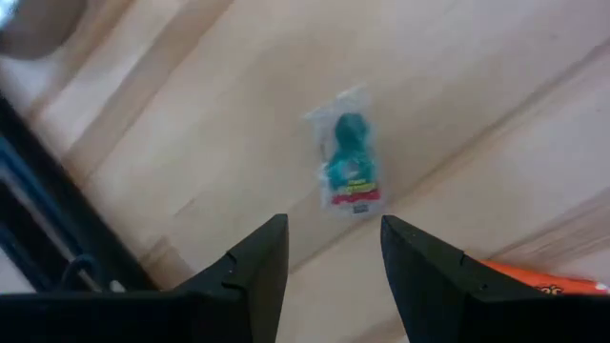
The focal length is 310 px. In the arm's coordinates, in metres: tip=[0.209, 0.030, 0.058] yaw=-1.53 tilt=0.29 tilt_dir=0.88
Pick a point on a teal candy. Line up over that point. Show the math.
Teal candy: pixel (348, 163)
Going straight down, the gripper lands at: (351, 191)
Offset right in the picture ≈ -0.001 m
Offset up in the picture ≈ 0.016 m
Picture right, in the arm's axes = (cos(yaw), sin(yaw)) = (cos(-1.53), sin(-1.53)) = (0.041, -0.999)
Picture up, in the arm's axes = (-sin(yaw), cos(yaw)) = (0.999, 0.041)
Move = offset right * picture right + offset up * picture up = -0.001 * (0.041, -0.999) + 0.016 * (0.999, 0.041) = (0.016, 0.002) m
Target = tip + move = (0.209, 0.030) + (0.016, 0.002) = (0.225, 0.032) m
Length of the move = sqrt(0.016^2 + 0.002^2) = 0.016 m
Lined up before moving (within 0.02 m)? 0.016 < 0.02, so yes
